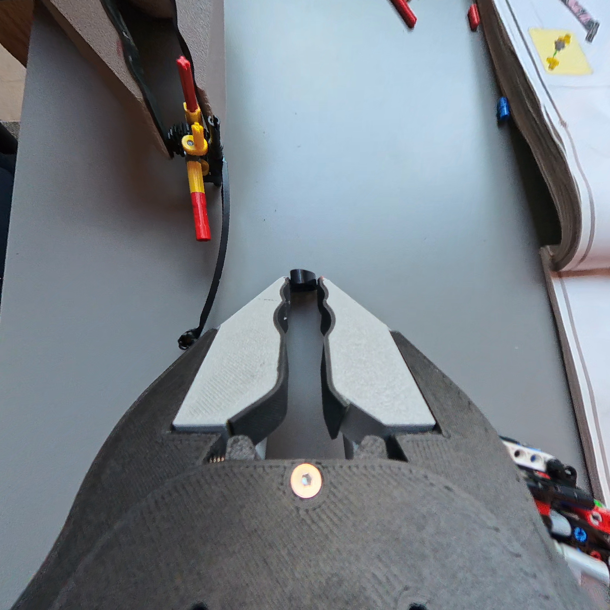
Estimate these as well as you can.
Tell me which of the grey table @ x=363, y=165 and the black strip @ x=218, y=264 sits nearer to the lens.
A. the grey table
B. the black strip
B
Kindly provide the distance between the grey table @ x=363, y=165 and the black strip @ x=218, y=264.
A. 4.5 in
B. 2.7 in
A
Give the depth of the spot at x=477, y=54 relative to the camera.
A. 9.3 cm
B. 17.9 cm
B
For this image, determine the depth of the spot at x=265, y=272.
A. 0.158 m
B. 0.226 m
A
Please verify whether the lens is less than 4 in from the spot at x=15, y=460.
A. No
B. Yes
A
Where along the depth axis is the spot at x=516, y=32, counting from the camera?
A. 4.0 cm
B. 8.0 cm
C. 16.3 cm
C
